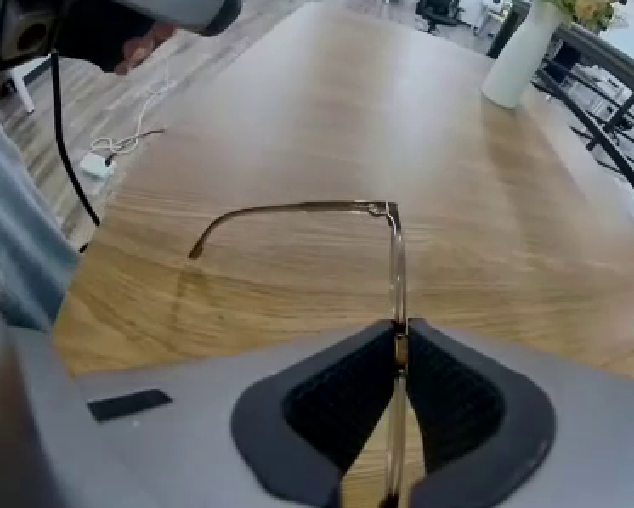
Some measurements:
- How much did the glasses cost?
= I can't tell the price of the glasses from a photo.
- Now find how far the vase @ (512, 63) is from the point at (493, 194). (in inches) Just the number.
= 13.7
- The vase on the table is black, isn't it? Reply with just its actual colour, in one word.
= White
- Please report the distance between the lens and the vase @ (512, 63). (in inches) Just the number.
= 12.3
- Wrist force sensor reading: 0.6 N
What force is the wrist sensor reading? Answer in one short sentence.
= The wrist force sensor reads 0.6 N.
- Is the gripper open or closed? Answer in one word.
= Closed
